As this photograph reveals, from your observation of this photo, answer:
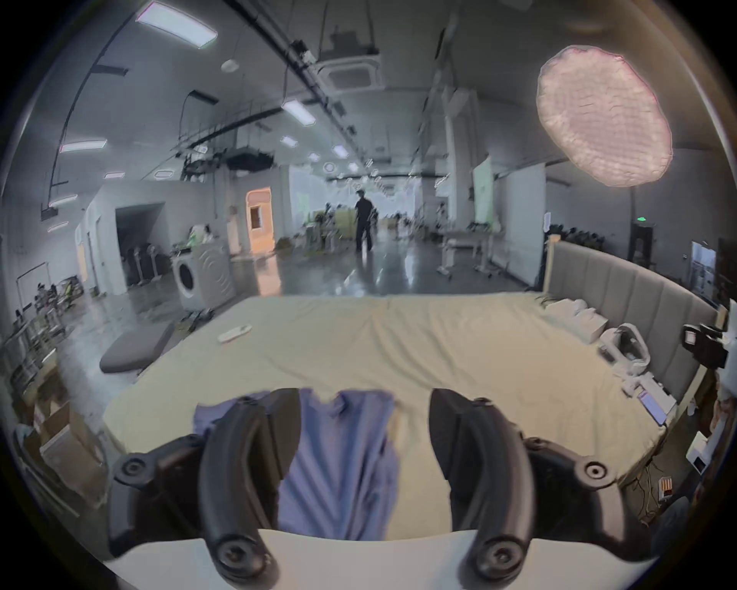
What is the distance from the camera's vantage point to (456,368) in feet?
1.898

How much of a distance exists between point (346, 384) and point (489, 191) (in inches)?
175.21

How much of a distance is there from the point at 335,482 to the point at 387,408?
19.8 centimetres

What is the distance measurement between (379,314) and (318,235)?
18.749 ft

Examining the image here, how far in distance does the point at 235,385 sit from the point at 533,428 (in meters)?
0.785

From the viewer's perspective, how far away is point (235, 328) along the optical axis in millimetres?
849

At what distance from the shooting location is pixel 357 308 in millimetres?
1013

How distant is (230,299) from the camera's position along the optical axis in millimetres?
2454

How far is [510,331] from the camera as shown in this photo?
73.7cm

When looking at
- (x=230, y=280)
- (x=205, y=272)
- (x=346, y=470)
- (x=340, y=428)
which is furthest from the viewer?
(x=230, y=280)

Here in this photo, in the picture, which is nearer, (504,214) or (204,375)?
(204,375)

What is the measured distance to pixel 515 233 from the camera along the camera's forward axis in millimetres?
3100

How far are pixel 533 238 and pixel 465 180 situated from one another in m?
3.240

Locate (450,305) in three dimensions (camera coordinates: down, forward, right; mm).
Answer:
(47, 993, 389)

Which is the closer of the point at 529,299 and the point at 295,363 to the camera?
the point at 295,363

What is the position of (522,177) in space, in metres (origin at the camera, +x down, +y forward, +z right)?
(-1.880, 2.549, 2.432)

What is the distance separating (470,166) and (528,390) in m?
6.119

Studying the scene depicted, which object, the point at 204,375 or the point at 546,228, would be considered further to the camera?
the point at 546,228

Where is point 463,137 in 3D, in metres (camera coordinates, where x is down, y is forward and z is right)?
(-4.257, 4.478, 2.527)

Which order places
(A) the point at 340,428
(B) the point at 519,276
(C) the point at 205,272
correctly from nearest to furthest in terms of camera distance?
(A) the point at 340,428, (C) the point at 205,272, (B) the point at 519,276

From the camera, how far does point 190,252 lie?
183.8 centimetres

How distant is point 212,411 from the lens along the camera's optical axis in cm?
40.6

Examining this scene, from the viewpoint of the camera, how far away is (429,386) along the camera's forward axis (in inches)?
20.47
